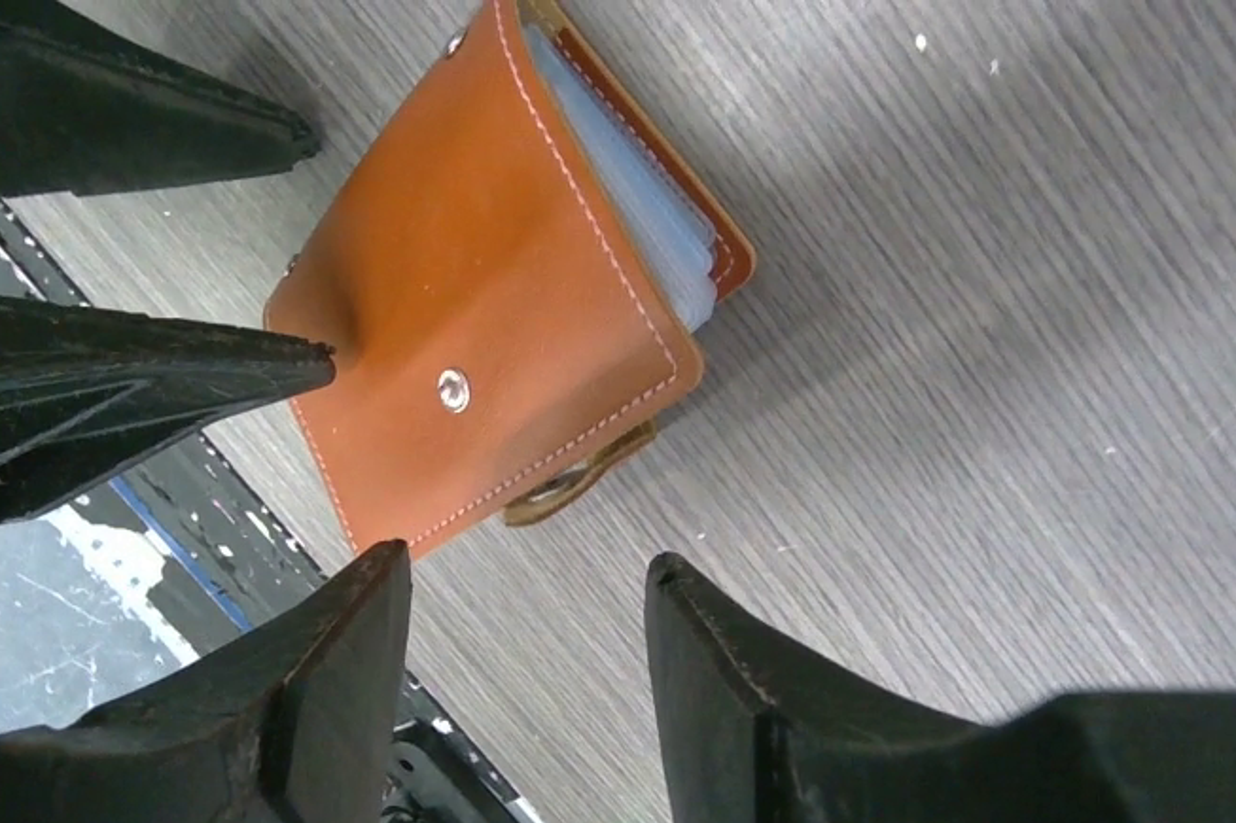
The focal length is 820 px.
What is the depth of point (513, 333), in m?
0.149
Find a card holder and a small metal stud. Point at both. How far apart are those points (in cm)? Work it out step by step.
Card holder: pixel (525, 250), depth ≈ 14.3 cm
Small metal stud: pixel (453, 383), depth ≈ 16.2 cm
Gap across the image ≈ 2.6 cm
Depth gap = 16.2 − 14.3 = 1.9 cm
Total distance = √(gap across the image² + depth gap²) = √(2.6² + 1.9²) = 3.2 cm
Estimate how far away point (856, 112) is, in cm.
13.7
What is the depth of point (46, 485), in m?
0.174
